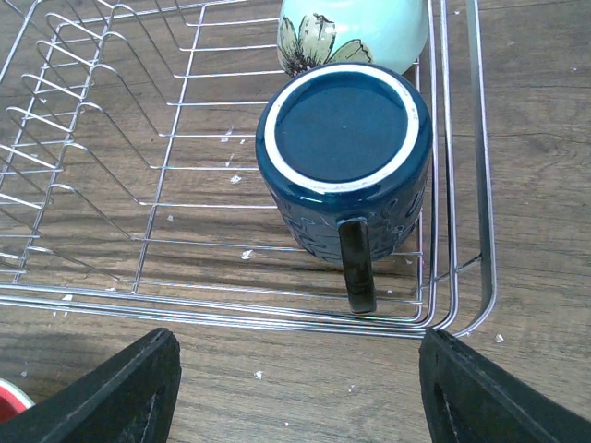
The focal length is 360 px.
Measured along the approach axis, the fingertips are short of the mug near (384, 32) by 20.2 centimetres.
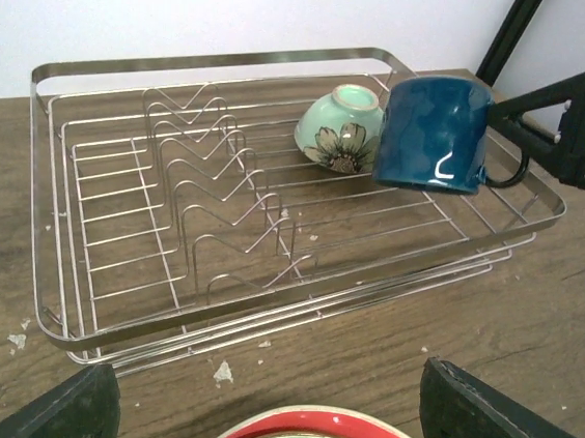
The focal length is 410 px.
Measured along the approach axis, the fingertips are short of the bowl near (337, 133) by 38.7 centimetres.
